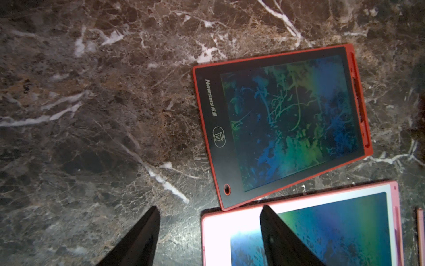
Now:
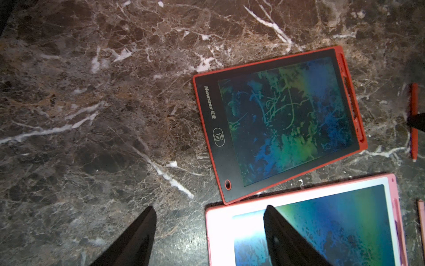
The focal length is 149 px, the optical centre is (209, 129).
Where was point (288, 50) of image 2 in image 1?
[297, 45]
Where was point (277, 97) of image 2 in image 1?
[284, 96]
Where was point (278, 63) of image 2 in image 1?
[287, 58]
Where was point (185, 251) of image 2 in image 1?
[178, 261]
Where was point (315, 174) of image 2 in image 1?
[318, 180]
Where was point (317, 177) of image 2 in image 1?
[320, 182]
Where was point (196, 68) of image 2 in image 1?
[196, 59]
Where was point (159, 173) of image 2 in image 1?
[151, 174]
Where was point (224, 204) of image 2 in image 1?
[222, 210]
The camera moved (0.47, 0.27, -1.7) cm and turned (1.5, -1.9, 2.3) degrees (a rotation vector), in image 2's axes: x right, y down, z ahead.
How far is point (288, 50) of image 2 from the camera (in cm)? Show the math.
Same point in image 1: (297, 45)
Lens distortion: small, but non-square pixels can throw off triangulation
Depth by eye ≈ 20.0 cm
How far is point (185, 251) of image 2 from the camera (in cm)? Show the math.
Same point in image 1: (178, 261)
Lens distortion: small, but non-square pixels can throw off triangulation
Depth by eye ≈ 16.1 cm
